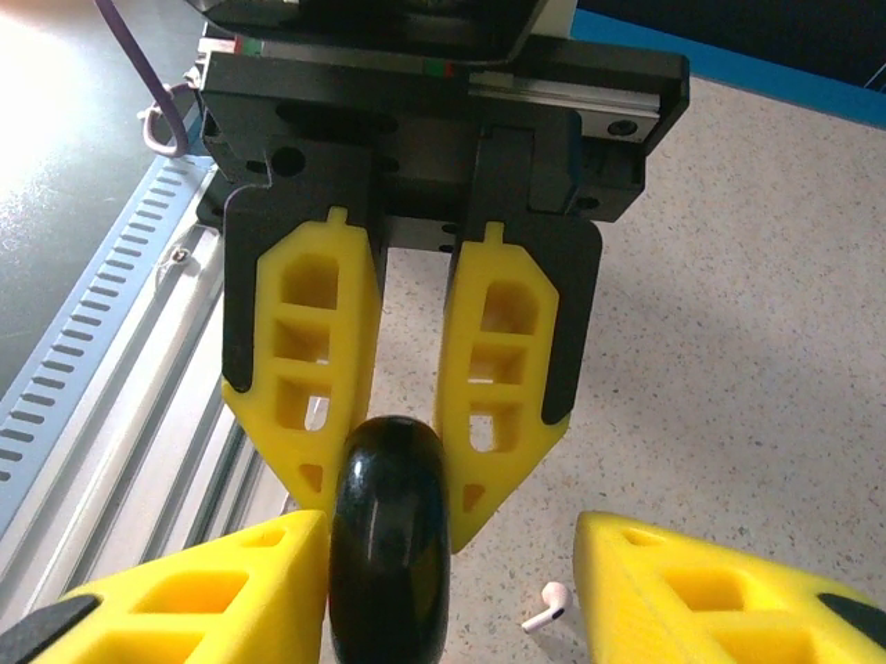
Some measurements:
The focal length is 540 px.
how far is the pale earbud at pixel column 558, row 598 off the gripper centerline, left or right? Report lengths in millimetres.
60 mm to the right or so.
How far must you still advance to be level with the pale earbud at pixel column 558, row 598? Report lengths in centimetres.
About 13.3 cm.
